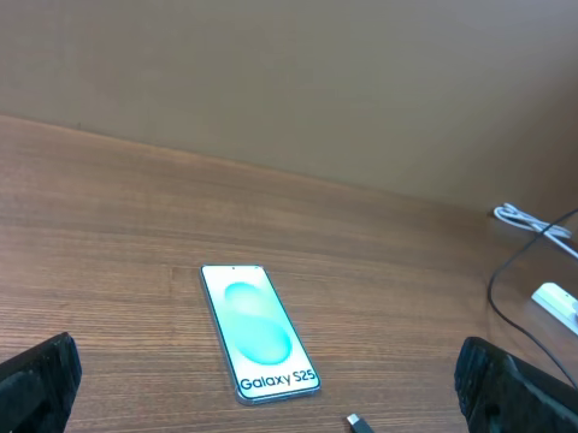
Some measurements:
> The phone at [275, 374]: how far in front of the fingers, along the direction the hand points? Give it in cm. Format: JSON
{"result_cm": 14.6}
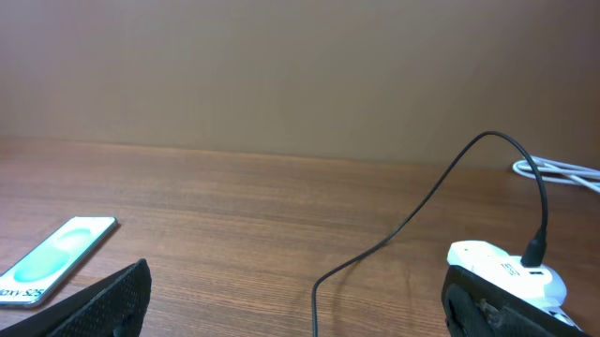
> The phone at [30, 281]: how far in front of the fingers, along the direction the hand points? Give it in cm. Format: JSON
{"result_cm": 16.6}
